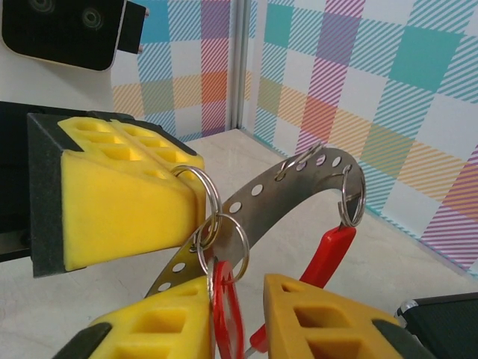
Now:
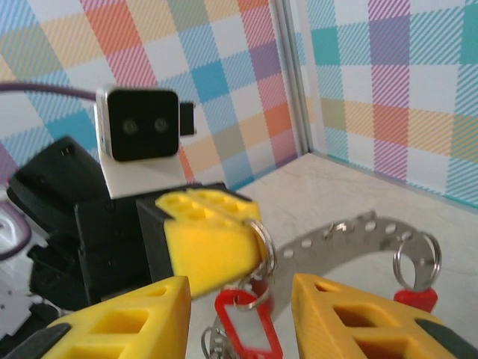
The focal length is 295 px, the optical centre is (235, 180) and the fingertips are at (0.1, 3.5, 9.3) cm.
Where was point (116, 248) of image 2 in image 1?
out of view
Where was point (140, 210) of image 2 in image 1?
[31, 128]
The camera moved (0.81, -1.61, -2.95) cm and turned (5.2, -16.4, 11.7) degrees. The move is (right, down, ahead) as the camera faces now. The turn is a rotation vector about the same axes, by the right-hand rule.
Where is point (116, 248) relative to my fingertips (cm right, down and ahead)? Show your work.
In image 1: out of view, so can't triangulate
Depth by eye ≈ 15.9 cm
Right of the camera = (x - centre x) · depth / focal length = (116 - 235) · 15.9 / 295 = -6.4 cm
Down from the camera = (y - centre y) · depth / focal length = (248 - 180) · 15.9 / 295 = 3.7 cm
Offset = (right, down, depth) - fingertips = (-6.4, 3.7, 15.9) - (0.1, 3.5, 9.3) = (-6.5, 0.2, 6.6) cm
If I closed now, would that point be between the fingertips? no
